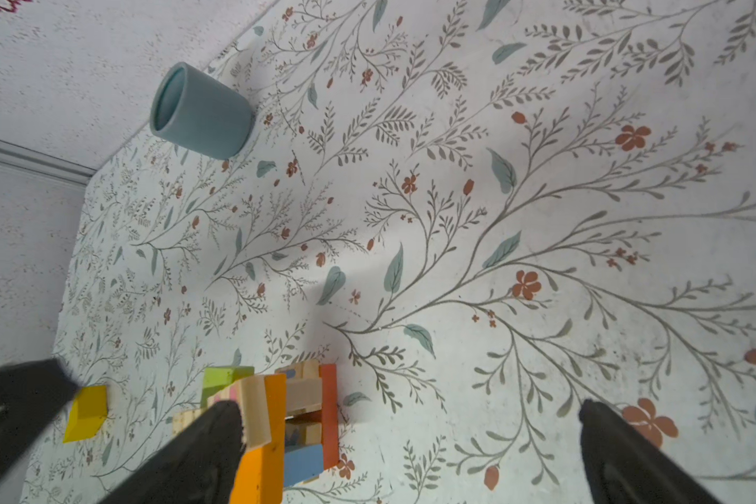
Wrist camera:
Question: The orange block at (258, 483) — how much sideways and how much up or down to line up?
Answer: 7.4 centimeters left / 9.8 centimeters down

Question: Ignoring left-right and up-down, how far ahead of the fingers along the tool axis is the grey-blue cup?
Answer: 30.1 centimeters

Question: I'd like the distance from the camera to the orange block at (258, 483).
Answer: 17.3 centimeters

